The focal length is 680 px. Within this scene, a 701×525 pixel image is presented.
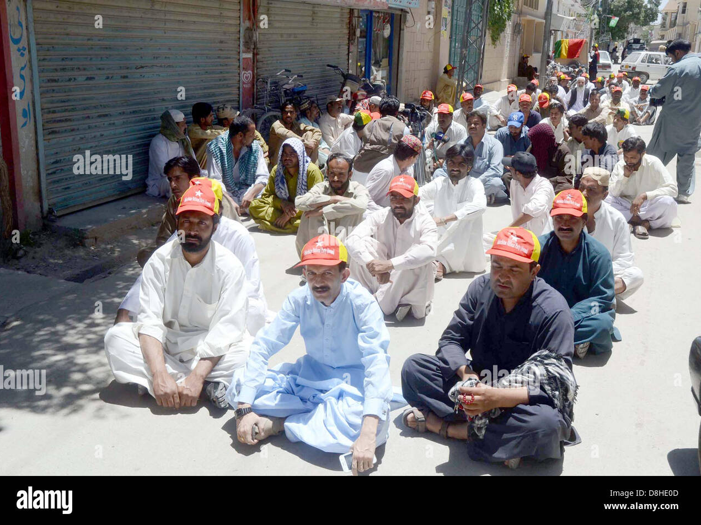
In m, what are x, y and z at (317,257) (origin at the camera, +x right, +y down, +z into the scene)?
(-0.16, -0.02, 3.40)

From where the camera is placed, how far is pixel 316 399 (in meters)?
3.62

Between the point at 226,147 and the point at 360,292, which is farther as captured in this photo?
the point at 226,147

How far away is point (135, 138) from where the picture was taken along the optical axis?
814 cm

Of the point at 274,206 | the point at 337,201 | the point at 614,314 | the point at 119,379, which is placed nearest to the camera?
the point at 119,379

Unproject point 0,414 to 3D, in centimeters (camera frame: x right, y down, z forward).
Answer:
(-193, 84, 377)

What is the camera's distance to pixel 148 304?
3887mm

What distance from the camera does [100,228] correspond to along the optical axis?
265 inches

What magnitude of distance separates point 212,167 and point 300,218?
1.87 m

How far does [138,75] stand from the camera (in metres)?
8.05

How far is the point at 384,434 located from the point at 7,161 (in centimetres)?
466

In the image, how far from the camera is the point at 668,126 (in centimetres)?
1006

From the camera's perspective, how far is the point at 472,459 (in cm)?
345

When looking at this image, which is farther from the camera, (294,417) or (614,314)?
(614,314)

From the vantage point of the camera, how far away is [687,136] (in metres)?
9.90

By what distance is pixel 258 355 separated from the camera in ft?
11.6

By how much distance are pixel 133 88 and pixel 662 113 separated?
7495mm

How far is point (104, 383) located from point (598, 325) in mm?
3216

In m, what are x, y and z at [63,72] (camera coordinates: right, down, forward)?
(-2.87, -1.90, 6.82)

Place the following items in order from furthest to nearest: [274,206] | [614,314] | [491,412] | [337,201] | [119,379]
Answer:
[274,206]
[337,201]
[614,314]
[119,379]
[491,412]

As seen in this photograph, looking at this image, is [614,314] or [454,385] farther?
[614,314]
